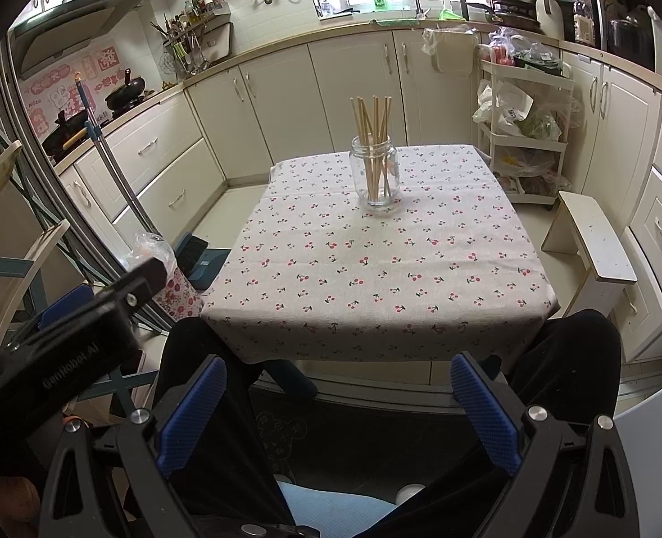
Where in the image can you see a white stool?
(598, 244)

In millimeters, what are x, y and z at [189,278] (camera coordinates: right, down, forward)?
(-585, 35, 1040)

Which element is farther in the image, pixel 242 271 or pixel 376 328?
pixel 242 271

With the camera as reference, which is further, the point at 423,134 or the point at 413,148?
the point at 423,134

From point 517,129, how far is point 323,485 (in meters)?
1.29

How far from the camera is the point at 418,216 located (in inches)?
17.70

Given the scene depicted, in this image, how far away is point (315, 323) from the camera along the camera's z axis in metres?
0.34

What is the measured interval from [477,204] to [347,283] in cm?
27.9

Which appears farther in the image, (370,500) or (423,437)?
(423,437)

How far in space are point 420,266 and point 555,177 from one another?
1.04m

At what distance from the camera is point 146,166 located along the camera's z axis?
1.05m

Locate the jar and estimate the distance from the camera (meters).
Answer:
(375, 176), 0.451 meters

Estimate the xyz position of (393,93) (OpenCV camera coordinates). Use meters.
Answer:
(0.269, -0.780, 1.031)

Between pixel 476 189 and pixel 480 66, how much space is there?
73.9 cm

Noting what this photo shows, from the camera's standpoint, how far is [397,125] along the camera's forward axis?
3.766 feet

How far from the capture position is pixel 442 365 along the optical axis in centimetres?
67.7

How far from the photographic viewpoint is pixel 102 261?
0.50 m

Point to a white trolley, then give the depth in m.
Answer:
[525, 135], 0.770 m

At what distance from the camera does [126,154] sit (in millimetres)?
923

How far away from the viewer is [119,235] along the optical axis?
952 millimetres
